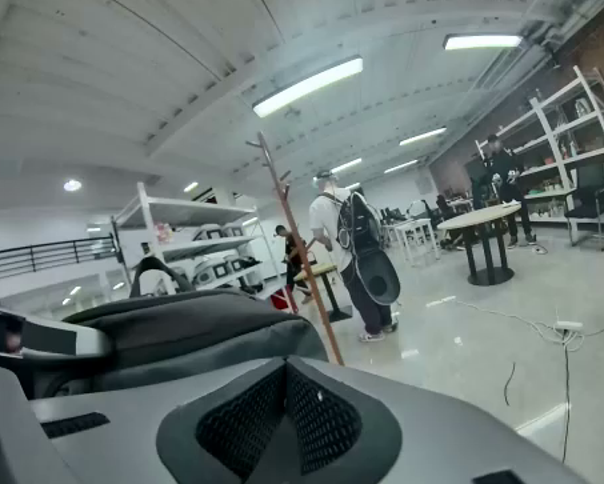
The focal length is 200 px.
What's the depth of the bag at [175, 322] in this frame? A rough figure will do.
Around 6 inches.
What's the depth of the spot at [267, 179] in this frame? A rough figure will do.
Around 190 inches.
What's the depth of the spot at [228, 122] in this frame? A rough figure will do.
Around 92 inches.
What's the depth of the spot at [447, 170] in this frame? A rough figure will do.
Around 193 inches.
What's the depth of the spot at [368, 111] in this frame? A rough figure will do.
Around 122 inches.
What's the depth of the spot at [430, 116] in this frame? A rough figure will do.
Around 151 inches.
